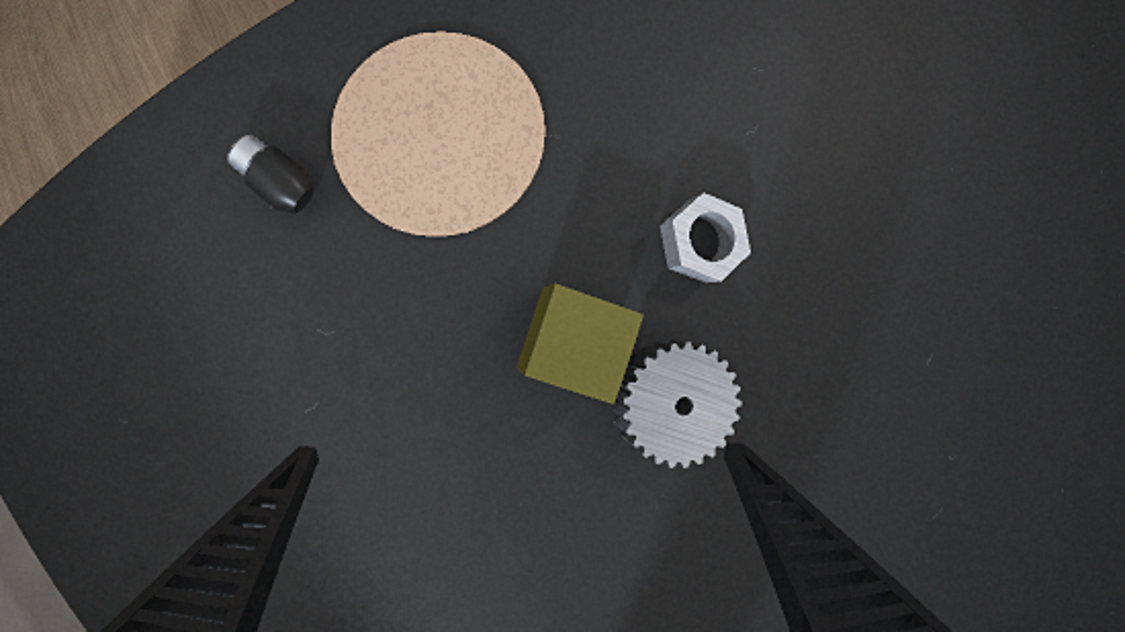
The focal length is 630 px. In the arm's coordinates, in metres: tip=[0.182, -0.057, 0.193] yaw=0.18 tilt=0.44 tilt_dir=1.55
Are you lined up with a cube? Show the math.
Cube: pixel (579, 342)
Spot straight below the gripper: (495, 395)
Offset right in the picture ≈ 0.029 m
Offset up in the picture ≈ 0.023 m
Picture right, in the arm's axes = (cos(yaw), sin(yaw)) = (cos(0.18), sin(0.18)) = (0.984, 0.179)
Picture up, in the arm's axes = (-sin(yaw), cos(yaw)) = (-0.179, 0.984)
Move = offset right × picture right + offset up × picture up = 0.029 × (0.984, 0.179) + 0.023 × (-0.179, 0.984) = (0.024, 0.028) m
New position = tip + move = (0.182, -0.057) + (0.024, 0.028) = (0.206, -0.029) m
Distance to move = √(0.024² + 0.028²) = 0.037 m
Lined up (within 0.02 m)? 0.037 ≥ 0.02, so no
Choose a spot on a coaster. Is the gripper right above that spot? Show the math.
Coaster: pixel (438, 133)
Spot straight below the gripper: (495, 395)
Offset right in the picture ≈ -0.023 m
Offset up in the picture ≈ 0.108 m
Picture right, in the arm's axes = (cos(yaw), sin(yaw)) = (cos(0.18), sin(0.18)) = (0.984, 0.179)
Picture up, in the arm's axes = (-sin(yaw), cos(yaw)) = (-0.179, 0.984)
Move = offset right × picture right + offset up × picture up = -0.023 × (0.984, 0.179) + 0.108 × (-0.179, 0.984) = (-0.042, 0.102) m
New position = tip + move = (0.182, -0.057) + (-0.042, 0.102) = (0.140, 0.045) m
Distance to move = √((-0.042)² + 0.102²) = 0.110 m
Lined up (within 0.02 m)? 0.110 ≥ 0.02, so no
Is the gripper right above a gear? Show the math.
Gear: pixel (659, 395)
Spot straight below the gripper: (495, 395)
Offset right in the picture ≈ 0.063 m
Offset up in the picture ≈ 0.001 m
Picture right, in the arm's axes = (cos(yaw), sin(yaw)) = (cos(0.18), sin(0.18)) = (0.984, 0.179)
Picture up, in the arm's axes = (-sin(yaw), cos(yaw)) = (-0.179, 0.984)
Move = offset right × picture right + offset up × picture up = 0.063 × (0.984, 0.179) + 0.001 × (-0.179, 0.984) = (0.062, 0.012) m
New position = tip + move = (0.182, -0.057) + (0.062, 0.012) = (0.244, -0.045) m
Distance to move = √(0.062² + 0.012²) = 0.063 m
Lined up (within 0.02 m)? 0.063 ≥ 0.02, so no
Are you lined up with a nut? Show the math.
Nut: pixel (725, 230)
Spot straight below the gripper: (495, 395)
Offset right in the picture ≈ 0.098 m
Offset up in the picture ≈ 0.069 m
Picture right, in the arm's axes = (cos(yaw), sin(yaw)) = (cos(0.18), sin(0.18)) = (0.984, 0.179)
Picture up, in the arm's axes = (-sin(yaw), cos(yaw)) = (-0.179, 0.984)
Move = offset right × picture right + offset up × picture up = 0.098 × (0.984, 0.179) + 0.069 × (-0.179, 0.984) = (0.084, 0.085) m
New position = tip + move = (0.182, -0.057) + (0.084, 0.085) = (0.266, 0.028) m
Distance to move = √(0.084² + 0.085²) = 0.120 m
Lined up (within 0.02 m)? 0.120 ≥ 0.02, so no
